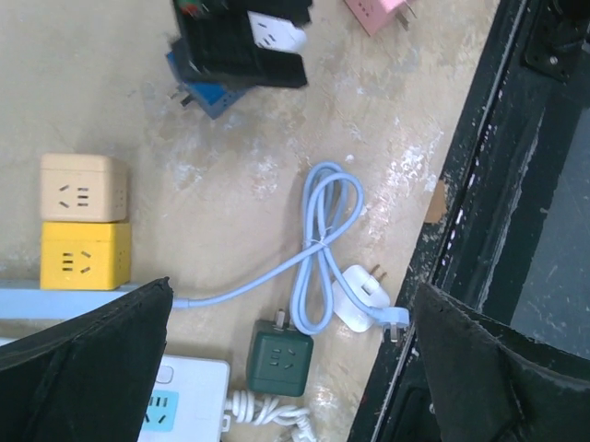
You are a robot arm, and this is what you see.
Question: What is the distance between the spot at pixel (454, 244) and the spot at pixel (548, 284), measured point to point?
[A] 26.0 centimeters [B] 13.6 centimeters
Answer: B

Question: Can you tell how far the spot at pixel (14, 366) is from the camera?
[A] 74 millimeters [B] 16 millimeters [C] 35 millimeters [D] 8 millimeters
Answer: A

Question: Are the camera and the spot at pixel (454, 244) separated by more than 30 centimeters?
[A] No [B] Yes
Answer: B

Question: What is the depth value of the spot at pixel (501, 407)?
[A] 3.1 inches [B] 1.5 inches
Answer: A

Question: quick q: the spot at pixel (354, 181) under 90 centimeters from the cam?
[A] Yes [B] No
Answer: A

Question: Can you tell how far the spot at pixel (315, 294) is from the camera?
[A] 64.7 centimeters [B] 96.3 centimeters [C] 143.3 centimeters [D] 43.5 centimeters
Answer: D

